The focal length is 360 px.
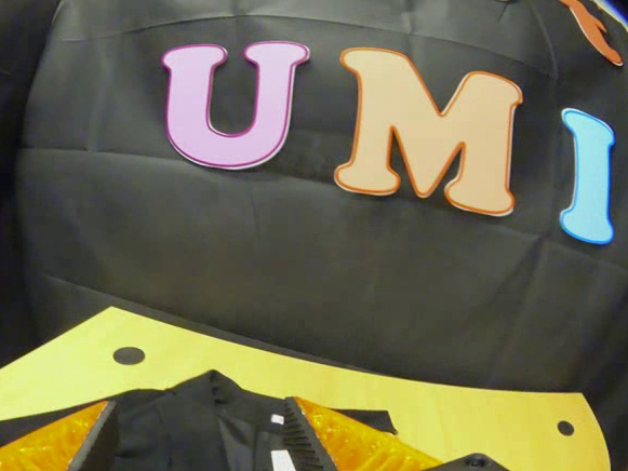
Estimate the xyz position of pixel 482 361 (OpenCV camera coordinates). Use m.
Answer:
(0.374, 0.263, 0.642)

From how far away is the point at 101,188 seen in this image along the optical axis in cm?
69.9

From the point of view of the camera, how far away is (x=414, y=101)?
605 millimetres

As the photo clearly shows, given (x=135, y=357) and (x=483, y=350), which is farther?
(x=483, y=350)

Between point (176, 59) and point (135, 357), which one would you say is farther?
point (176, 59)

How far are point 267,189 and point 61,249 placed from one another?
55.3 centimetres

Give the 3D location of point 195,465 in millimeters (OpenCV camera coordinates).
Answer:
(-110, 284, 298)

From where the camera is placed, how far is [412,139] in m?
0.618

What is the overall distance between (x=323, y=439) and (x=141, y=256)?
2.347ft

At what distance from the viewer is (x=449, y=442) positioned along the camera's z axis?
1.410 ft

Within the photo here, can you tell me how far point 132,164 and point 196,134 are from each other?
0.541 feet

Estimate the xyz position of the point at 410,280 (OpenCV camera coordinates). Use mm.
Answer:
(184, 86, 650)

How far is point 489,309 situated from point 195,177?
65.2cm

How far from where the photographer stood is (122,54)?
0.655 metres

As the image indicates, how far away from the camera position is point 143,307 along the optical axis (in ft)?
2.370

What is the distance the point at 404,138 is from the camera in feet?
2.030

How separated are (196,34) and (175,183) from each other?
391 millimetres

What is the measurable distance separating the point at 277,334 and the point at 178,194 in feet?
1.247

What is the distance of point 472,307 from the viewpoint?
638 mm

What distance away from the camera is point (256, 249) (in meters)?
0.680

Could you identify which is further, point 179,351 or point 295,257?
point 295,257
